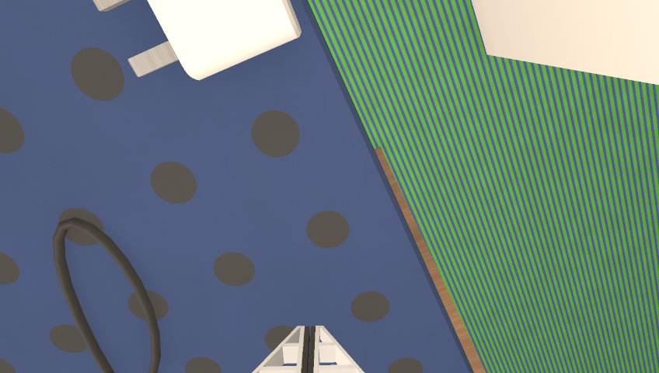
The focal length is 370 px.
Input: Does the spot at (554, 171) lie farther from the camera than the plug seen at (213, 33)? Return JSON.
Output: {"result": true}
Input: Is the spot at (494, 42) nearer to the point the photo was taken from than the spot at (213, 231)? Return JSON.
Output: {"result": false}
Input: What's the 3D distance the spot at (554, 171) to the plug seen at (213, 33)? (in mm) Return JSON.
Output: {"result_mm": 1212}
Input: the depth at the spot at (397, 371)? (in mm) Return JSON.
Output: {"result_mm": 201}
Input: Order the spot at (20, 309) and the spot at (593, 101) by distance to the camera: which is closest? Return JSON.
Output: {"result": "spot at (20, 309)"}
Input: I'd like the distance from the camera to the spot at (191, 70). (in mm) Return JSON.
Output: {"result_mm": 120}
